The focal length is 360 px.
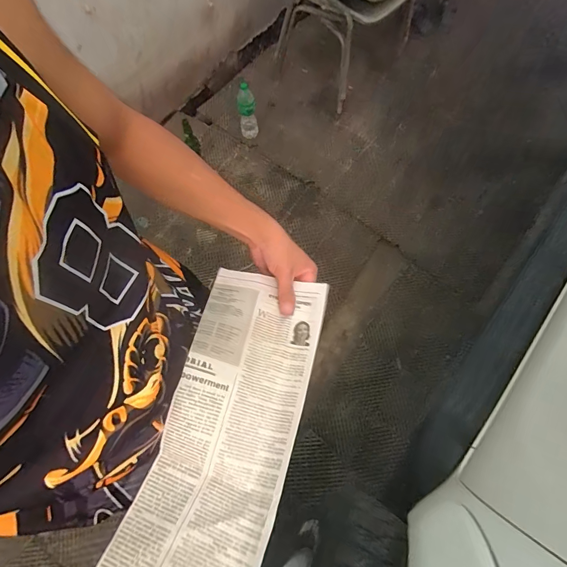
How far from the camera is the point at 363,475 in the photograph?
117.8 centimetres

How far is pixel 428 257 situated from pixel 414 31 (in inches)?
46.54

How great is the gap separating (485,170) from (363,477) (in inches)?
54.60

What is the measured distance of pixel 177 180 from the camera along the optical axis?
453 mm

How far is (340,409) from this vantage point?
4.253ft

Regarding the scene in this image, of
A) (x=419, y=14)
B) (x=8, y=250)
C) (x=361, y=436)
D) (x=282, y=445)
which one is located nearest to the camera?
(x=8, y=250)

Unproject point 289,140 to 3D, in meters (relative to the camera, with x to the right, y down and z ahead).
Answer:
(0.030, -0.675, 1.682)

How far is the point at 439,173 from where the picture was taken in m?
1.63

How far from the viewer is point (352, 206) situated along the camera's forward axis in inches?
61.65

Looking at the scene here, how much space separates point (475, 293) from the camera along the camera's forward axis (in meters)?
1.39

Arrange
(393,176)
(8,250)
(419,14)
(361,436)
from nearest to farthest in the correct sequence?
1. (8,250)
2. (361,436)
3. (393,176)
4. (419,14)

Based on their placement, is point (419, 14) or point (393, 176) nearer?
point (393, 176)

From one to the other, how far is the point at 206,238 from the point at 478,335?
1.14 meters

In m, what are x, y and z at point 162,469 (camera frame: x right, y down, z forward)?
(-0.139, 0.212, 0.408)

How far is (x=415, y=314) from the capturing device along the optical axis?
4.613 ft

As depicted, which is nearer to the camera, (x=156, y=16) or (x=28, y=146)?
(x=28, y=146)

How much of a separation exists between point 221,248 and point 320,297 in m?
1.09

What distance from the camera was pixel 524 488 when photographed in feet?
3.50

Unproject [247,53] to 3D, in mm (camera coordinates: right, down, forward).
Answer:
(-187, -1186, 1834)

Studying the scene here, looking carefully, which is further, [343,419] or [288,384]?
[343,419]

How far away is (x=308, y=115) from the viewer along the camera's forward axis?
1714mm

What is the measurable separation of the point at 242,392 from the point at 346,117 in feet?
5.30

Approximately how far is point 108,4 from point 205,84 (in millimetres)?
611
